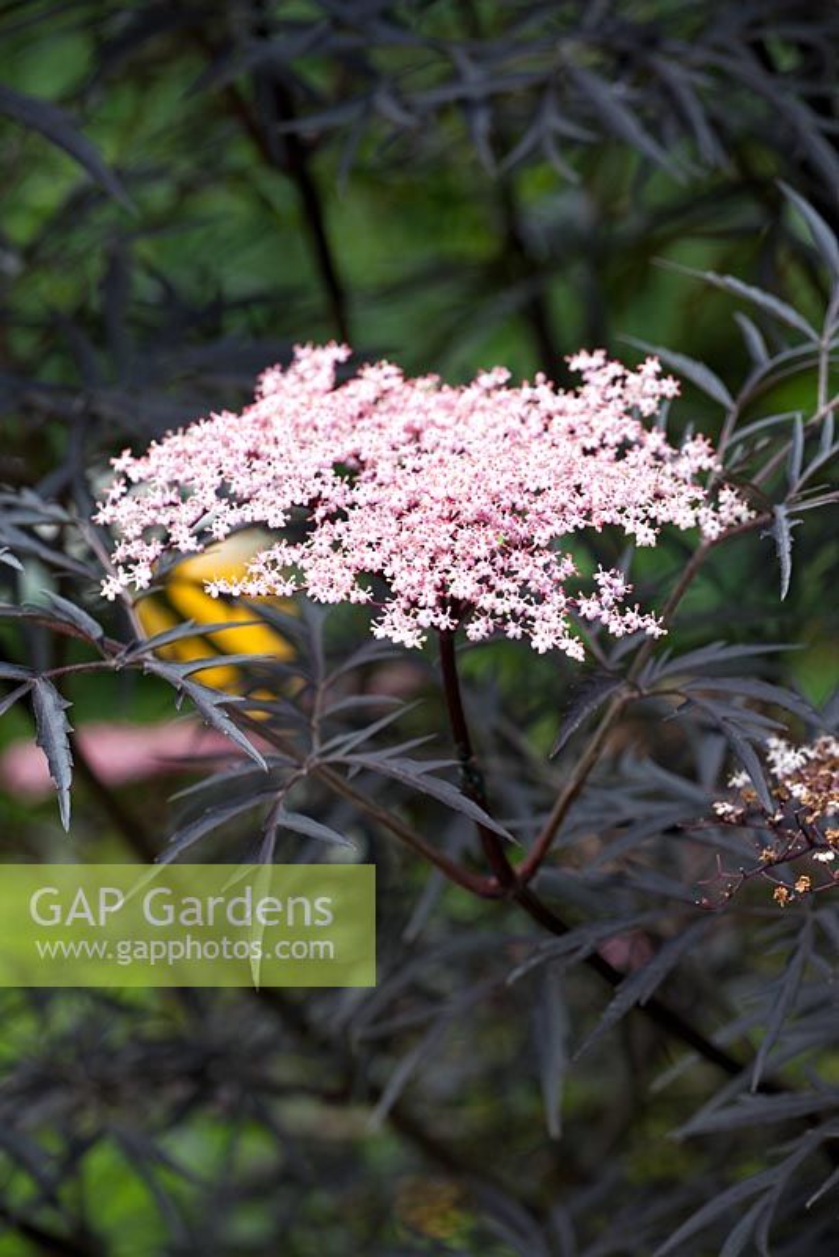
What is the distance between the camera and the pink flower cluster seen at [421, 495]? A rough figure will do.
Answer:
58 cm.
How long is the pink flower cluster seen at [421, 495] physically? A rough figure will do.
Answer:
16 cm.
